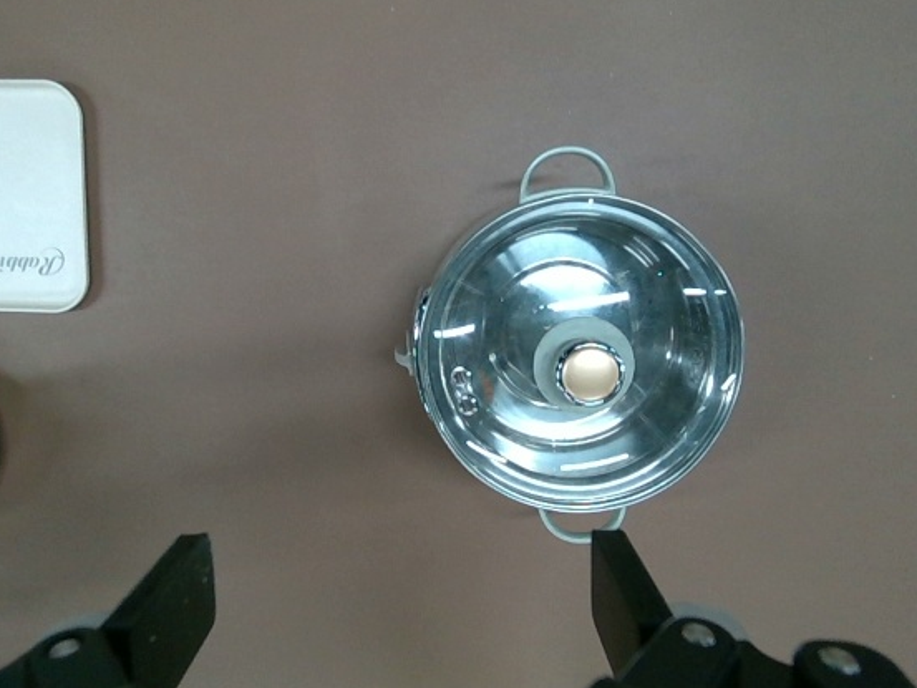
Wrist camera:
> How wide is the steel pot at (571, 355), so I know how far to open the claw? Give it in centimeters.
About 24 centimeters across.
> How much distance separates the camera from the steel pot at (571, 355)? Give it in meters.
It's about 0.43 meters away.
